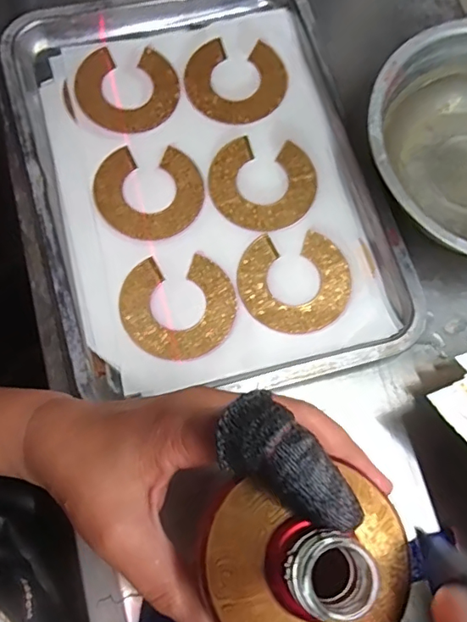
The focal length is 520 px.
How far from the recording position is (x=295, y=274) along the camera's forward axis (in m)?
0.402

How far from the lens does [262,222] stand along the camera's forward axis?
0.415 meters

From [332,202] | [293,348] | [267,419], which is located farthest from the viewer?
[332,202]

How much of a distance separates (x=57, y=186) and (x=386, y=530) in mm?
332

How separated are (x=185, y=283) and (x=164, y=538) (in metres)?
0.222

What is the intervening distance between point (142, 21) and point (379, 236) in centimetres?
27.0

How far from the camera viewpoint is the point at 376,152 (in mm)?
385

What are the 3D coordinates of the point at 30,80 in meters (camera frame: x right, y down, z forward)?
(-0.165, -0.185, 0.436)

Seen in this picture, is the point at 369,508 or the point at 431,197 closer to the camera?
the point at 369,508

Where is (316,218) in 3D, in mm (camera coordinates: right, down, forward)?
(64, -71, 416)

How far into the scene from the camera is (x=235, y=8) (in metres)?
0.473

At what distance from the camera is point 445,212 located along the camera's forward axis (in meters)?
0.434

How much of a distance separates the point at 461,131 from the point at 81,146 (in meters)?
0.308

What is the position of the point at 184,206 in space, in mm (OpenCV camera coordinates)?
(-39, -80, 413)

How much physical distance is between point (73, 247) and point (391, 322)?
24.0 cm

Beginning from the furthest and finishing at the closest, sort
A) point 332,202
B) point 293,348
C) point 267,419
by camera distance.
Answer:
point 332,202 > point 293,348 > point 267,419

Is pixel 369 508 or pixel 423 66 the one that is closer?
pixel 369 508

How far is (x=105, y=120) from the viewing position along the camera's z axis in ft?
1.430

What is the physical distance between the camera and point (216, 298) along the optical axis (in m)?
0.390

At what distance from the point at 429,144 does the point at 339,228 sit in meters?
0.109

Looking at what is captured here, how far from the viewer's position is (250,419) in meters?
0.177

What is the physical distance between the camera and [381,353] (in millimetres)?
372

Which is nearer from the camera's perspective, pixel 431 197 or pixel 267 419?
pixel 267 419
